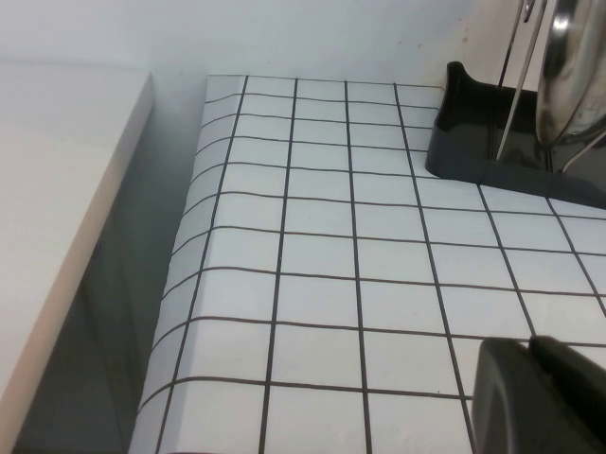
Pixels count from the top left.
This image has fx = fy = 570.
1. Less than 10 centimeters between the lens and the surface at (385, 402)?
no
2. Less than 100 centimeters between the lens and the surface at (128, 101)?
yes
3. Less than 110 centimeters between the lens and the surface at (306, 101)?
yes
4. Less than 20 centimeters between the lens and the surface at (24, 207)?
no
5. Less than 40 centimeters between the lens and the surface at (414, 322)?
yes
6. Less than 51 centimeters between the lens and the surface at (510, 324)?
yes
